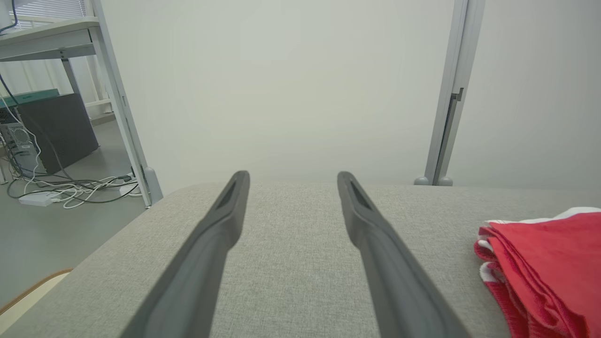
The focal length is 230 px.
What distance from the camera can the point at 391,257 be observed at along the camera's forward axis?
0.213 ft

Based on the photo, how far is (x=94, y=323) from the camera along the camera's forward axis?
0.213 meters

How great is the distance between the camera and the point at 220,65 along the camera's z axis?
2.240 ft

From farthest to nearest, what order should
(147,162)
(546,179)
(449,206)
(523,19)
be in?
(147,162) > (546,179) > (523,19) > (449,206)

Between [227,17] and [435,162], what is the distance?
73.5 centimetres

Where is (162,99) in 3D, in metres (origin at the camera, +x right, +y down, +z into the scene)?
(-0.461, -0.201, 0.763)

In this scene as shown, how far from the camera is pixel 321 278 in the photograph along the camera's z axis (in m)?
0.244

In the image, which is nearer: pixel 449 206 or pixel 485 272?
pixel 485 272

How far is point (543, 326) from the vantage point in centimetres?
14.2

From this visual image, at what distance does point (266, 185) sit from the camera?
0.465m

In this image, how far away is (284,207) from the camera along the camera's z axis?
1.250 ft

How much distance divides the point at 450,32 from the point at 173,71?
78.5cm

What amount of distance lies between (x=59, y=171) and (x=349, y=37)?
6.616ft

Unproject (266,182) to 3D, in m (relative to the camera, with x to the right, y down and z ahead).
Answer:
(-0.071, 0.048, 0.479)

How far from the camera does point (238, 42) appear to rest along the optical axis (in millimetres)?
648

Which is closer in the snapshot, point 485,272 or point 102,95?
point 485,272

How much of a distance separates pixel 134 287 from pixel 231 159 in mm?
575

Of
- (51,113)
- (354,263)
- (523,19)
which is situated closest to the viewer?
(354,263)

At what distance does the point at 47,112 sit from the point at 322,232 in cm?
204.3

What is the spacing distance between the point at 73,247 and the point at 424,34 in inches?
55.23

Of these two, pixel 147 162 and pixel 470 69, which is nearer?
pixel 470 69

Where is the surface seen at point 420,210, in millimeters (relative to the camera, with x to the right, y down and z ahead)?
(183, 77, 349)

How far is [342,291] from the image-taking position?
22.9cm
